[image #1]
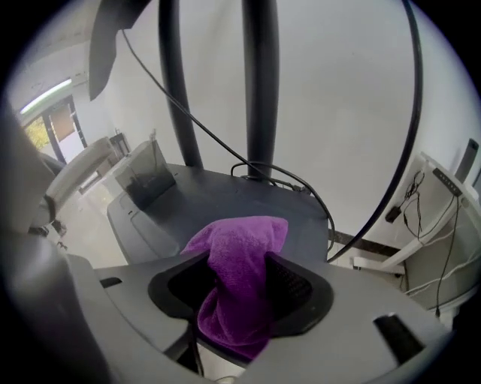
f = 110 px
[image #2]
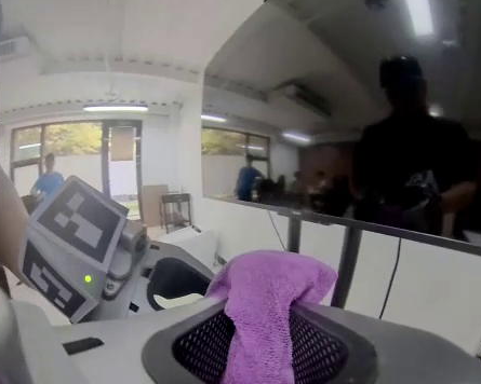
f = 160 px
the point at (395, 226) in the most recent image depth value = 17.2 cm
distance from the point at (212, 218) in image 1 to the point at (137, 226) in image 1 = 14.5 cm
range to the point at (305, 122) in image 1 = 38.4 cm
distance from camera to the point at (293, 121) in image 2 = 34.2 cm
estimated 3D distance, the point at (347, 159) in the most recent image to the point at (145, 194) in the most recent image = 396.4 cm
